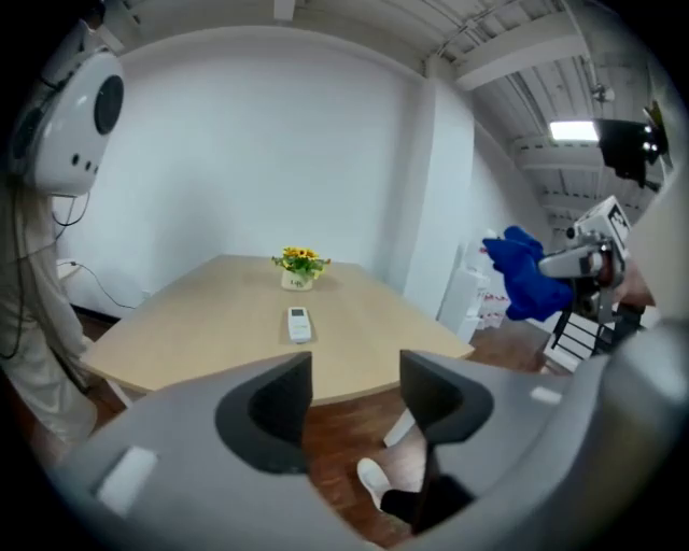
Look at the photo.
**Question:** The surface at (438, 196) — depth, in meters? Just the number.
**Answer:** 0.922

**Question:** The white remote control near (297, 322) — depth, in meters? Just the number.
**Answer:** 0.366

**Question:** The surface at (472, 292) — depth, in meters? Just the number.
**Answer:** 1.083

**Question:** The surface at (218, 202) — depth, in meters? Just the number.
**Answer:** 0.797

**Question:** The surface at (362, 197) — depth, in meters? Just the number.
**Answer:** 1.051

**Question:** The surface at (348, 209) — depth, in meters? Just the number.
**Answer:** 1.048

